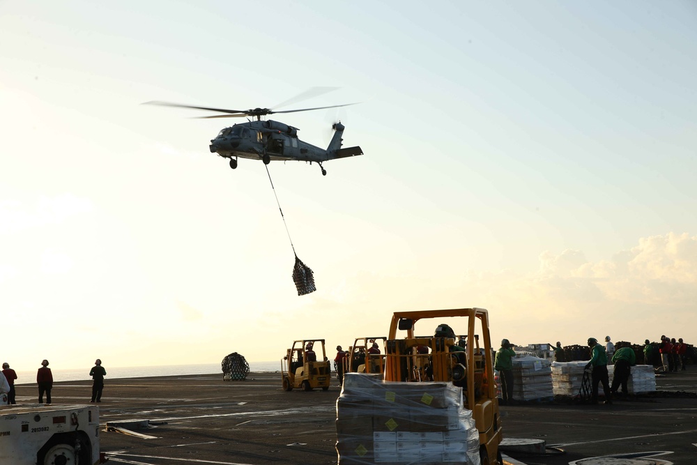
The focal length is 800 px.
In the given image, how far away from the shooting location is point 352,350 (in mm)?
11812

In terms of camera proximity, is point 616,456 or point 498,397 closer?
point 616,456

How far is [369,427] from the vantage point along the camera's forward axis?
29.8 feet

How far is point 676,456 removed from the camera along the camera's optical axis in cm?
1227

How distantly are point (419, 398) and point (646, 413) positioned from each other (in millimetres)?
12551

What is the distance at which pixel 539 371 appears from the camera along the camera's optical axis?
23.6 metres

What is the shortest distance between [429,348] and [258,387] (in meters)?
30.7

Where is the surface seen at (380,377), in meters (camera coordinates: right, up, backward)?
(0.40, -1.84, -10.11)

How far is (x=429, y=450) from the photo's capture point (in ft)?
29.3

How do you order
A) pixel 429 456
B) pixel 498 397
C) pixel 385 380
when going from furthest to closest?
1. pixel 498 397
2. pixel 385 380
3. pixel 429 456

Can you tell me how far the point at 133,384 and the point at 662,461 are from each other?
4501 centimetres

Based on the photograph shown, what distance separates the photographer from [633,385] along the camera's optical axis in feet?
80.6

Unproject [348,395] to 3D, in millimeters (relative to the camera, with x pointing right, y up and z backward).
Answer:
(-4, -1895, -9273)

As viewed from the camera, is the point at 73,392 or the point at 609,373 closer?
the point at 609,373

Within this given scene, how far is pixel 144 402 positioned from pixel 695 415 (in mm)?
20046

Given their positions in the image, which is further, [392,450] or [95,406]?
[95,406]

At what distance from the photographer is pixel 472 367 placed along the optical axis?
10.2m

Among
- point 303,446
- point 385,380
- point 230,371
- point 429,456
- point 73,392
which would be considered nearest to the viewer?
point 429,456

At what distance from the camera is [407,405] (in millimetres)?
9031

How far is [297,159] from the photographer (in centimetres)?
3609

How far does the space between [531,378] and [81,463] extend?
15.2 m

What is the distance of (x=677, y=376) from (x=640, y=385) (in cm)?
1279

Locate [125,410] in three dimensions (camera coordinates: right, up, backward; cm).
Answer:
(-736, -587, -2638)
